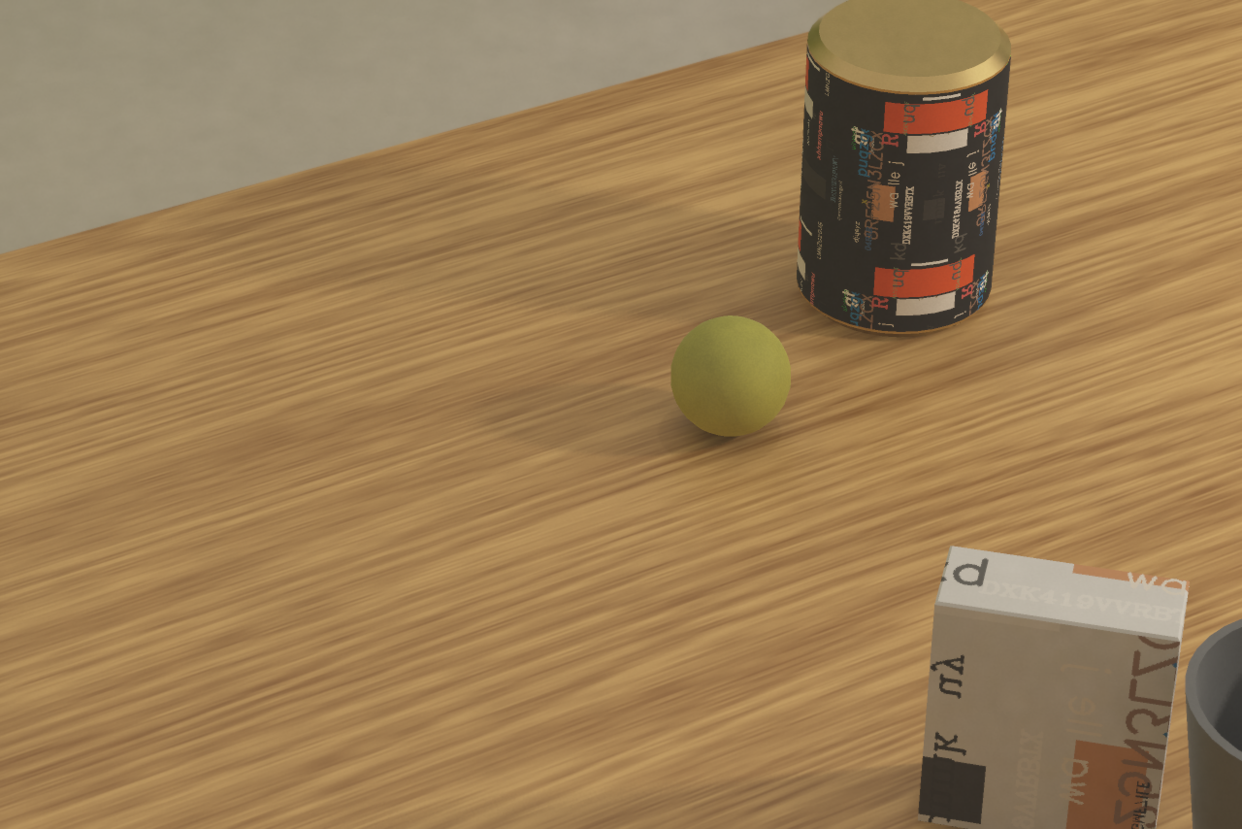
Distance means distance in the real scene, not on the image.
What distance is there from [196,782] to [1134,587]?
0.961 feet

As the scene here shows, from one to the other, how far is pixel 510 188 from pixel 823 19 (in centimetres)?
17.3

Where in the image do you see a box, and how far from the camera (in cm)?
(1049, 694), 95.0 cm

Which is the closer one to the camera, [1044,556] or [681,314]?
[1044,556]

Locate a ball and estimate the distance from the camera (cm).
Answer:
[731,376], 113.0 cm

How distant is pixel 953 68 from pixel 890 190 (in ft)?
0.165

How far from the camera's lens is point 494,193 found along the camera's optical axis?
1.297m

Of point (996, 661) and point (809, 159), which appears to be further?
point (809, 159)

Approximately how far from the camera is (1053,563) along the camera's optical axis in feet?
3.142

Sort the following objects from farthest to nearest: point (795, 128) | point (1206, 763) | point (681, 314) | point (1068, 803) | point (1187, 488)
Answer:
point (795, 128) → point (681, 314) → point (1187, 488) → point (1068, 803) → point (1206, 763)

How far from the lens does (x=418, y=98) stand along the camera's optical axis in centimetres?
294.3

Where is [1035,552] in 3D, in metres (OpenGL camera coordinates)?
(0.141, -0.047, -1.103)

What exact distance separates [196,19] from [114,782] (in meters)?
2.135

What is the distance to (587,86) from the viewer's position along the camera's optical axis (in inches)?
116.69

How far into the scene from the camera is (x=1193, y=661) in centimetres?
92.4

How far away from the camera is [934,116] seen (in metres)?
1.156

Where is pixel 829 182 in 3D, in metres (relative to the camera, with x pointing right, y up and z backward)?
(0.076, 0.085, -1.186)

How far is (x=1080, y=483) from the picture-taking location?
113.6 centimetres

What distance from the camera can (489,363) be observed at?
3.924 ft
